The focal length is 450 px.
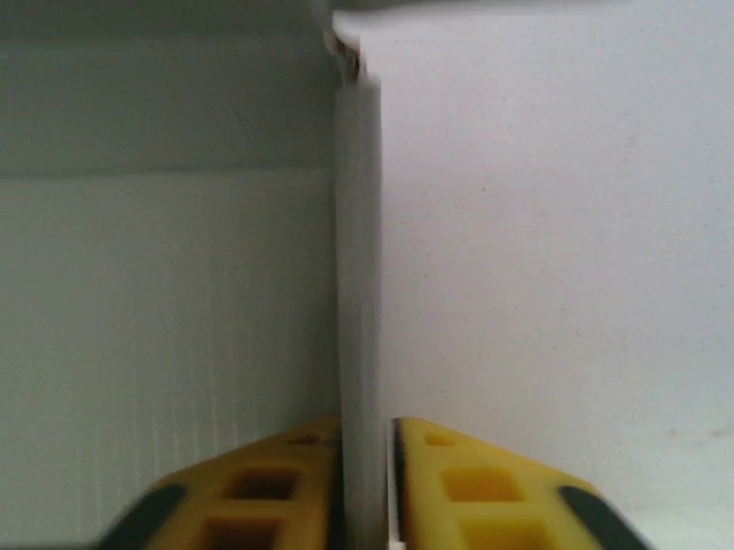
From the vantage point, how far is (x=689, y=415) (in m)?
0.11

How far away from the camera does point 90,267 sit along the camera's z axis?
103 mm

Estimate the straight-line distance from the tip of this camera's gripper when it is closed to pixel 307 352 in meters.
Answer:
0.03

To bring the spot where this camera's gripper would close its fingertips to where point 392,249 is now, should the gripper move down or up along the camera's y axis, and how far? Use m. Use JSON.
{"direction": "up", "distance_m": 0.042}

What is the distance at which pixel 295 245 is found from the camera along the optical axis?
4.06 inches

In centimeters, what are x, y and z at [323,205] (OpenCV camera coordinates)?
(-1.0, -1.6, 10.3)

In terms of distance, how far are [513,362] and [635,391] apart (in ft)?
0.10

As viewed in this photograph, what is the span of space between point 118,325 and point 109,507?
0.04 metres

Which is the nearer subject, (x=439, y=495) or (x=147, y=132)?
(x=439, y=495)

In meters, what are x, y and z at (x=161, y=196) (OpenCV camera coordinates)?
(-0.048, -0.018, 0.103)

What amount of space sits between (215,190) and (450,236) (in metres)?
0.06

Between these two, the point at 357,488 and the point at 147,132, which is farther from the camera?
the point at 147,132

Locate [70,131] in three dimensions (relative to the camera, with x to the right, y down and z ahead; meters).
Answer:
(-0.069, -0.033, 0.103)

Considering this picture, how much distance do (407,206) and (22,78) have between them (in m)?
0.10

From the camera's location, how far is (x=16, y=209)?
10.3 centimetres

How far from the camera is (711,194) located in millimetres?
111

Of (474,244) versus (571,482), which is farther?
(474,244)

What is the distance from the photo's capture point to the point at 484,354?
10.8 centimetres

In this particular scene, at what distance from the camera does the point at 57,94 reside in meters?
0.10

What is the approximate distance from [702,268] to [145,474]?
144 mm

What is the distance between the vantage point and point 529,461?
0.07m

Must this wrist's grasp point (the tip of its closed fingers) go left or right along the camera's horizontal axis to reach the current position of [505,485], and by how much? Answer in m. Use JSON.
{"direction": "right", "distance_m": 0.020}

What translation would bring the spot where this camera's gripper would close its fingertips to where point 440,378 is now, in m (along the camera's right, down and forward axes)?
(0.016, -0.011, 0.013)

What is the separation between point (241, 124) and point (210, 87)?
0.036 ft

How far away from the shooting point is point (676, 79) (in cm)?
11.2
